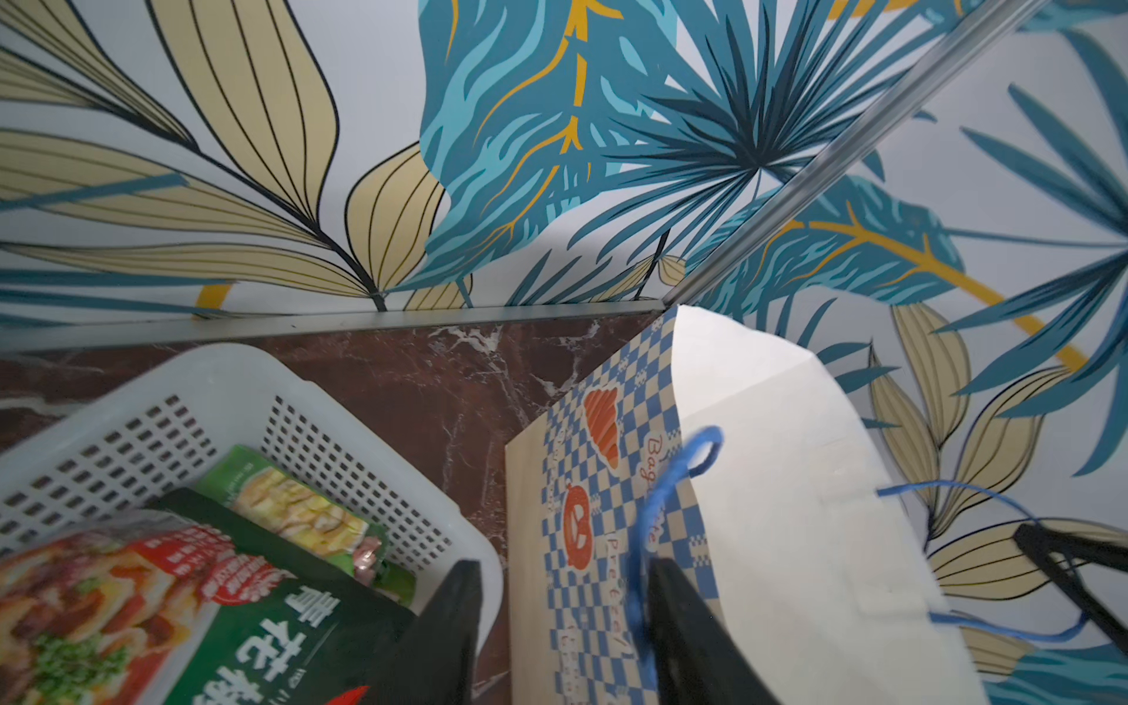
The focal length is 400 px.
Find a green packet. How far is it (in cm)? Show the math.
Position in the image: (244, 483)
Opposite edges: (215, 465), (383, 559)
Size in the image = √((383 − 215)² + (559 − 465)²) = 193 px
Actual size ≈ 15.2 cm
Depth = focal length × actual size ÷ size in the image = 400 × 15.2 ÷ 193 = 31.5 cm
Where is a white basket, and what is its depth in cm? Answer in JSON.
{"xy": [221, 398], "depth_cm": 28.2}
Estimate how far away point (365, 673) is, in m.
0.230
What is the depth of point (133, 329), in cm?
33.8
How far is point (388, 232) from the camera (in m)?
0.381
